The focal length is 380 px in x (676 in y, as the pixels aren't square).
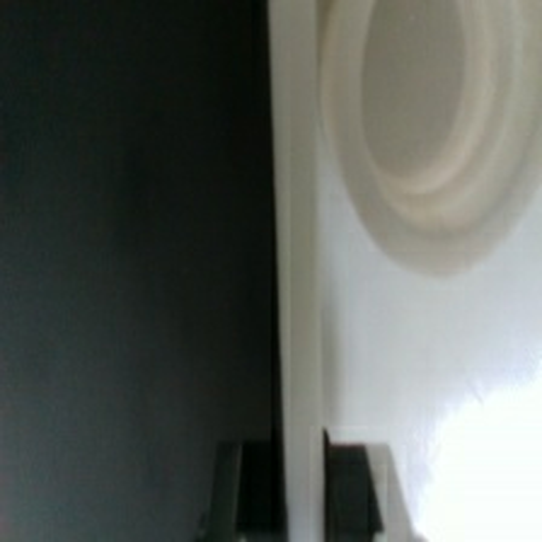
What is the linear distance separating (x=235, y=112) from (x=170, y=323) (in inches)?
1.36

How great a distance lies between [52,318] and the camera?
10.8 centimetres

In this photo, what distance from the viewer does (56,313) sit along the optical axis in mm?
108

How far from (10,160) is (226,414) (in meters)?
0.066

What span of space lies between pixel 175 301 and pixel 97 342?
0.088 ft

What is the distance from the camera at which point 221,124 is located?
9.8cm

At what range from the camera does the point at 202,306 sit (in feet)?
0.321

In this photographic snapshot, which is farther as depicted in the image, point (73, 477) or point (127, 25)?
point (73, 477)

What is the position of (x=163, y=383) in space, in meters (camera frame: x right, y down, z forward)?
(-0.029, 0.017, 0.100)

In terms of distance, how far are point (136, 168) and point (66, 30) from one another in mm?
23

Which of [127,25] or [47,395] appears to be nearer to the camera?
[127,25]

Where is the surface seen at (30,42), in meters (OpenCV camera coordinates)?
(-0.057, -0.029, 0.089)

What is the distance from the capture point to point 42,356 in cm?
11.0

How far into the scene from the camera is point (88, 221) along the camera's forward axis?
103mm

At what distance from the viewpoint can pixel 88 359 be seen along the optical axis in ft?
0.356

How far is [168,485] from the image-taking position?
10.4 centimetres

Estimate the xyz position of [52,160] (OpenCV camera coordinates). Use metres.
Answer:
(-0.059, -0.016, 0.101)

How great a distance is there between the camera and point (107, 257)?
4.10 inches

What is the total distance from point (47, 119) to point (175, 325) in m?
0.045
